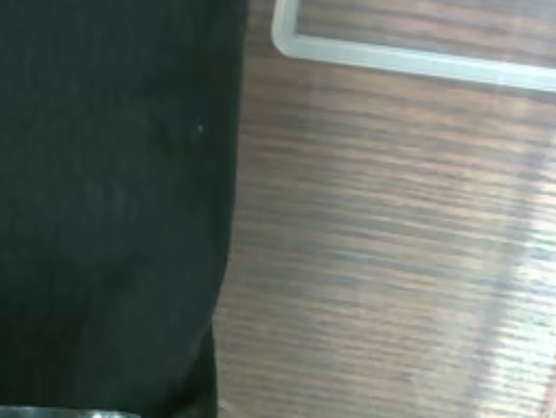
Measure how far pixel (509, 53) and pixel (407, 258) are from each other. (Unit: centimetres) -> Roughly 3.9 cm.
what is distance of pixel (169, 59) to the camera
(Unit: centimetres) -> Roughly 11.6 cm.
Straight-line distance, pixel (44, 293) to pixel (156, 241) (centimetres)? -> Roughly 2.1 cm.
